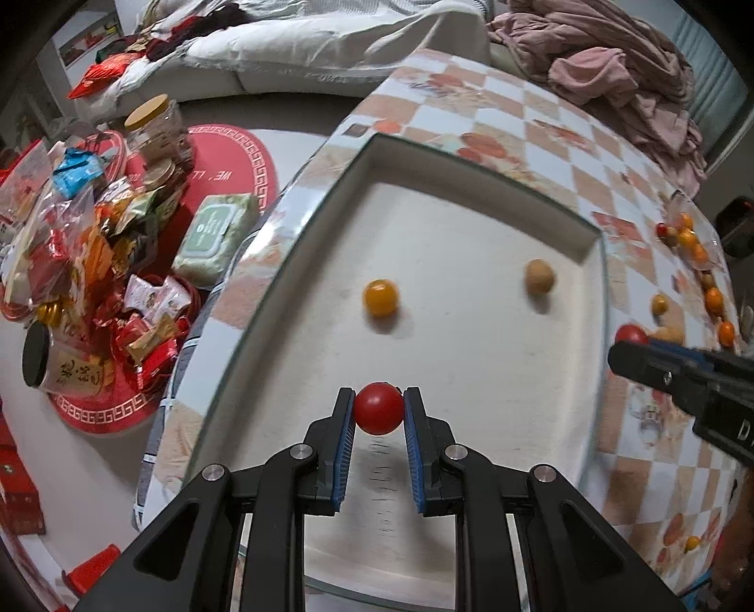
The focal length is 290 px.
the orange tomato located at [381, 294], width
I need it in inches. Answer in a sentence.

The orange tomato located at [381, 294] has a width of 0.8 in.

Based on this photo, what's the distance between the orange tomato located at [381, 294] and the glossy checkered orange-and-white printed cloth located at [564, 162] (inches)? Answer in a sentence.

The distance from the orange tomato located at [381, 294] to the glossy checkered orange-and-white printed cloth located at [564, 162] is 11.9 in.

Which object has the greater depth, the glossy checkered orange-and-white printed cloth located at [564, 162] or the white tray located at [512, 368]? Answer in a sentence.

Comparing the white tray located at [512, 368] and the glossy checkered orange-and-white printed cloth located at [564, 162], the more distant object is the glossy checkered orange-and-white printed cloth.

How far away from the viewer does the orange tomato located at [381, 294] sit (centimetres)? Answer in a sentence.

The distance from the camera to the orange tomato located at [381, 294] is 16.4 cm.

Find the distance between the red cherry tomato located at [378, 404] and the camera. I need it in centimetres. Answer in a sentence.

Along the camera's viewing axis, the red cherry tomato located at [378, 404] is 11.0 cm out.

